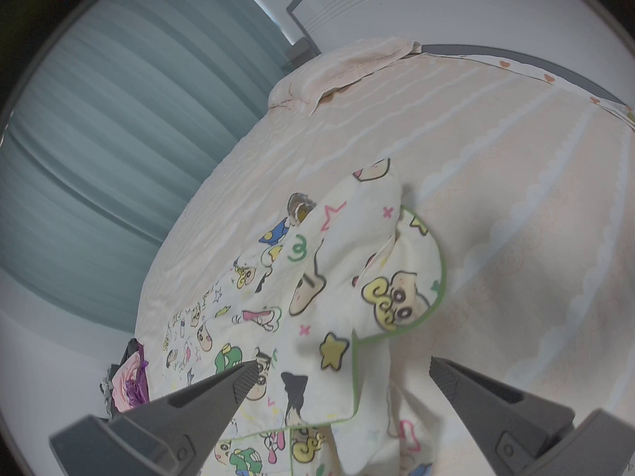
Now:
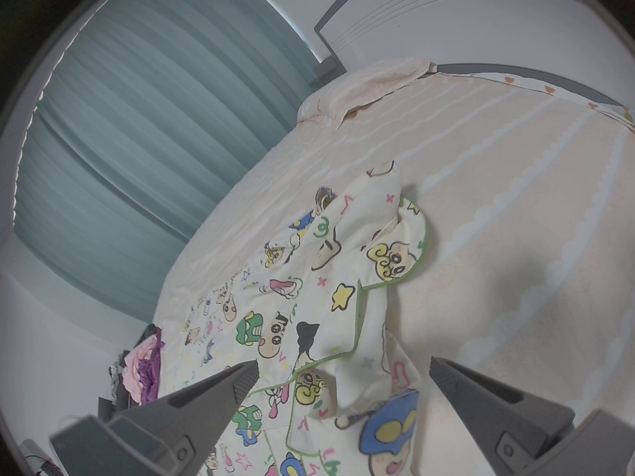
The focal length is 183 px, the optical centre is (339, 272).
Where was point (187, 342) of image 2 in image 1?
[167, 364]
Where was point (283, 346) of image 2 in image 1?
[269, 390]
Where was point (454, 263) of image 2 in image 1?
[467, 296]
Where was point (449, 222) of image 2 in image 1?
[458, 240]
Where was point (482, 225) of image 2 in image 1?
[498, 245]
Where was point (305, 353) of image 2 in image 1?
[295, 411]
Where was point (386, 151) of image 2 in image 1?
[371, 141]
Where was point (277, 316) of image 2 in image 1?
[257, 353]
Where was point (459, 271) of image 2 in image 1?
[473, 307]
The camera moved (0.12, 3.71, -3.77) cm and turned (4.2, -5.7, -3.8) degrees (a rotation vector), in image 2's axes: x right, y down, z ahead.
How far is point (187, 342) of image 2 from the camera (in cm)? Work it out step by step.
In image 1: (167, 364)
Lens distortion: too large to triangulate
Estimated depth ≈ 32.1 cm
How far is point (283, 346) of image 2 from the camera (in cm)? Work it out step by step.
In image 1: (269, 390)
Lens distortion: too large to triangulate
Estimated depth ≈ 17.6 cm
